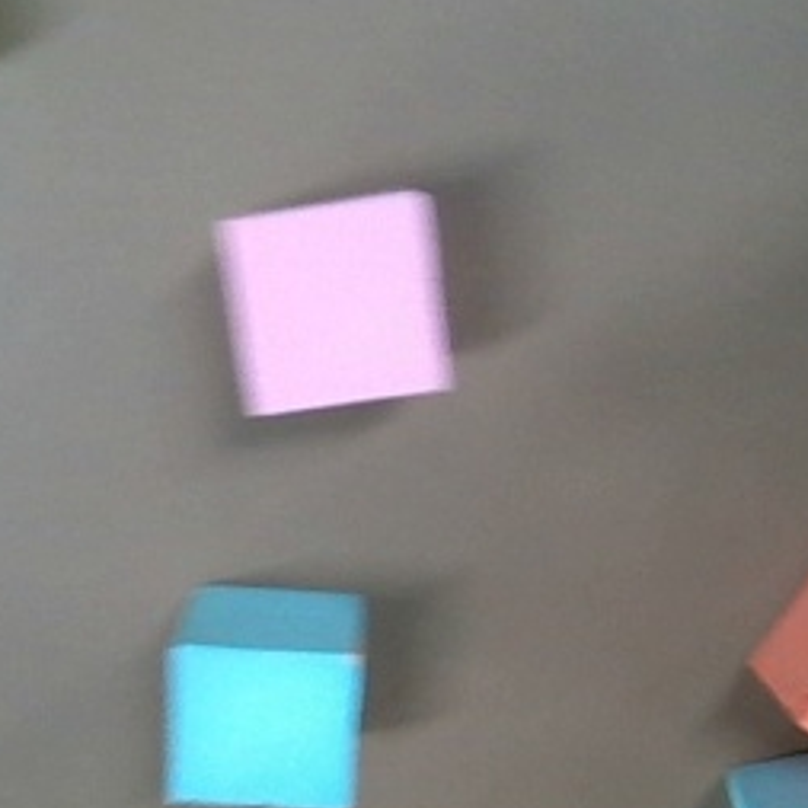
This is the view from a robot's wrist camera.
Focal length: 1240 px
Hey, how wide's the small light blue cube at 266,659 in cm? Answer in a sentence. Answer: The physical width of the small light blue cube at 266,659 comes out to 6.5 centimeters.
Distance of the small light blue cube at 266,659 from the lens in cm? Answer in a sentence. Answer: From the lens, the small light blue cube at 266,659 is about 41.1 centimeters away.
